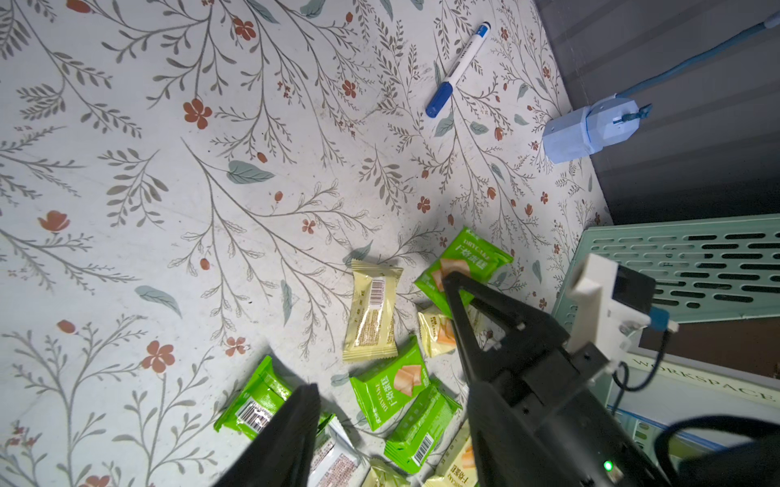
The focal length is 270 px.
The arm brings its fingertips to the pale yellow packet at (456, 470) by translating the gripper 2.8 inches right, 9.5 inches down and 3.7 inches forward.
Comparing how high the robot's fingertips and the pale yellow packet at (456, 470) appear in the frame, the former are higher.
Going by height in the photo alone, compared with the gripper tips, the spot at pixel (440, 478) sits lower.
